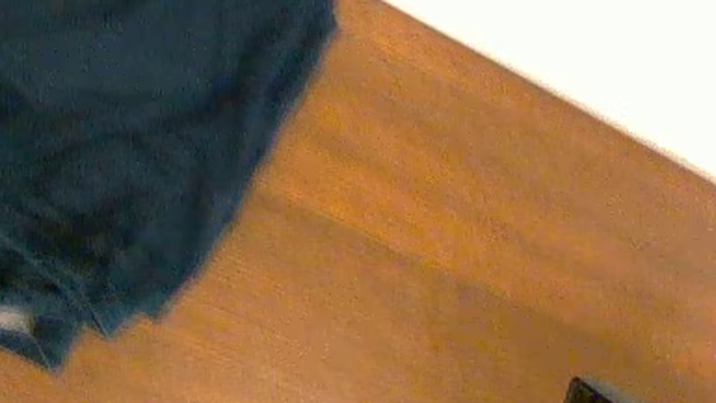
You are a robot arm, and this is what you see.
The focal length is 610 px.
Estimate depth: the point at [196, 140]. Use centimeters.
29.5 centimeters.
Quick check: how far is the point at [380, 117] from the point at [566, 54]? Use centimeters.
12.3 centimeters.
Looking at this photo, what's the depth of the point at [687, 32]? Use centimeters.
35.2 centimeters.
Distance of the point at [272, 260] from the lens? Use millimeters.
357 millimeters.
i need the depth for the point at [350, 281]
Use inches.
14.8 inches.
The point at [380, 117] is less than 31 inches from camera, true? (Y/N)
Y.
